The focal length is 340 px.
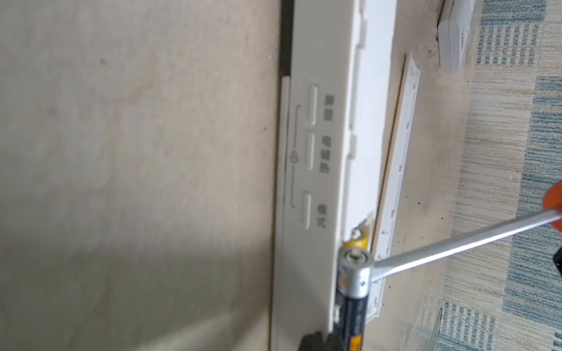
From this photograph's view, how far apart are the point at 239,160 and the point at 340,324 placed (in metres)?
0.05

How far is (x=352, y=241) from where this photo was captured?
96mm

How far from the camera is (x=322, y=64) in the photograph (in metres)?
0.08

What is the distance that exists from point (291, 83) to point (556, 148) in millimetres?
632

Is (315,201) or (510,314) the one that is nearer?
(315,201)

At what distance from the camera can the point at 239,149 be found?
86mm

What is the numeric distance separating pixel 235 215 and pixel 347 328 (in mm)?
44

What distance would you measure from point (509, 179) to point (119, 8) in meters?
0.67

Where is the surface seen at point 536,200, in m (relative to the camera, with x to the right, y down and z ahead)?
(0.446, 0.040, 0.542)

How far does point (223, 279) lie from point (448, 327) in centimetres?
70.9

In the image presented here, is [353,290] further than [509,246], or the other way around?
[509,246]

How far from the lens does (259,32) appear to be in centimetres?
8.4

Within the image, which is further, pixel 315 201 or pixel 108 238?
pixel 315 201

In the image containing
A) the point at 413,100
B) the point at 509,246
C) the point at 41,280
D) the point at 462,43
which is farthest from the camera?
the point at 509,246

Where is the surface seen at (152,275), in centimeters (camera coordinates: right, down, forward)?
(-2.5, 1.9, 7.2)

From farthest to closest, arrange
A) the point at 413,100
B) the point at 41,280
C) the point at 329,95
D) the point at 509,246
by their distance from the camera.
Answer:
the point at 509,246 > the point at 413,100 > the point at 329,95 > the point at 41,280

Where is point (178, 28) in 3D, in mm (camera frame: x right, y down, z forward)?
(-19, -26, 65)

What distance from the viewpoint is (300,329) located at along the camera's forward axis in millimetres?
100

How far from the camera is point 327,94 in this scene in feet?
0.27

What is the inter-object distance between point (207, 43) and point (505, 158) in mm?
646

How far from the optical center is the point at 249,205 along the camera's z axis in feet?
0.30

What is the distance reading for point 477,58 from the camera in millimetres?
573

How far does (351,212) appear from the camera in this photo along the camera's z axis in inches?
3.62
